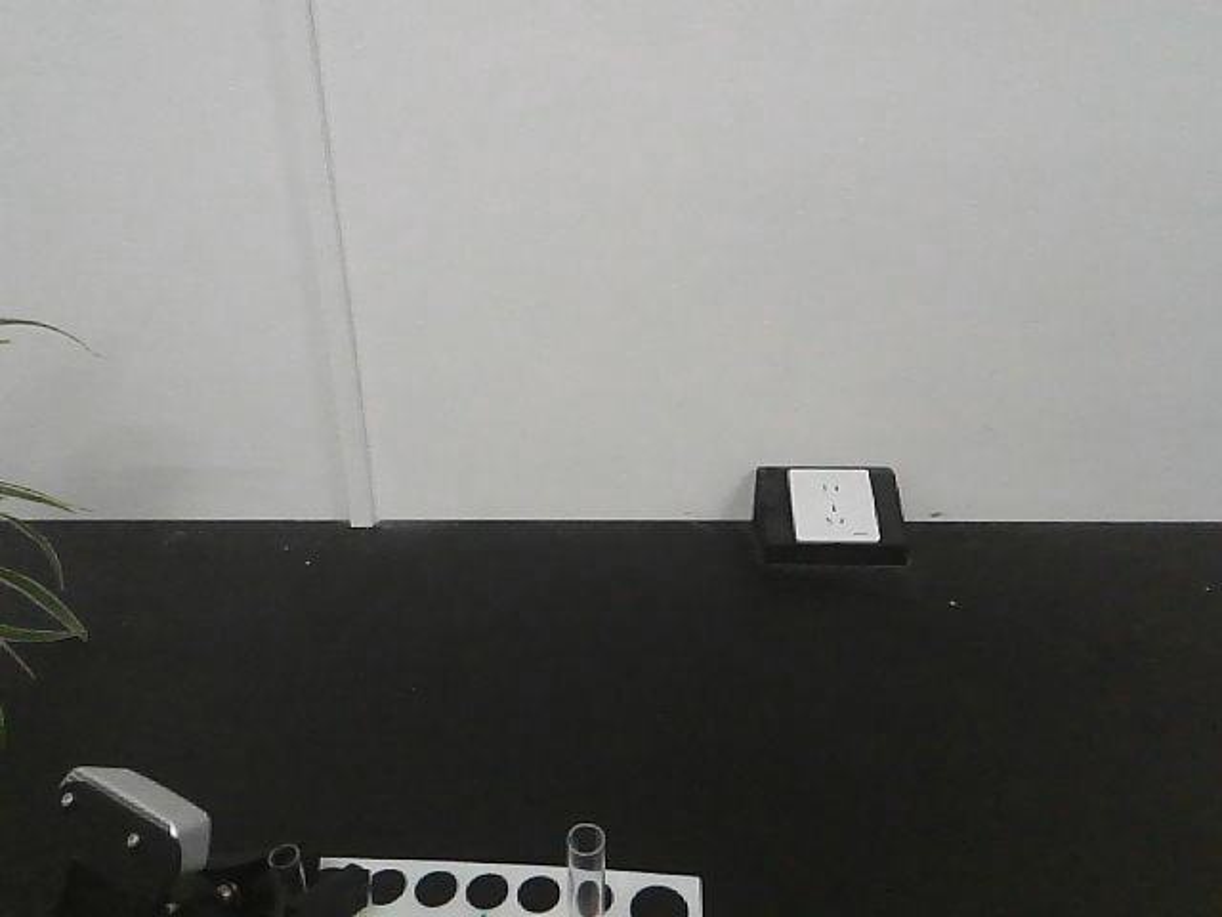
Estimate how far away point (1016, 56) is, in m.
0.85
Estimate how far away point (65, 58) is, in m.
0.85
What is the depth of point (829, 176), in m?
0.90
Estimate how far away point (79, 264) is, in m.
0.94
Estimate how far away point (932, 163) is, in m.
0.89
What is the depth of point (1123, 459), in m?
1.02
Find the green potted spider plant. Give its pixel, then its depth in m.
(23, 623), 0.869 m
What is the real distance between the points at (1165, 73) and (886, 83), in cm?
24.3
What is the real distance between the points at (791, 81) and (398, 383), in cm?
48.7
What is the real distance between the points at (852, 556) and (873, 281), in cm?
27.8
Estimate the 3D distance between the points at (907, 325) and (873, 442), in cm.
13.0
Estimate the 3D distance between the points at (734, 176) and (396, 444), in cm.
44.7
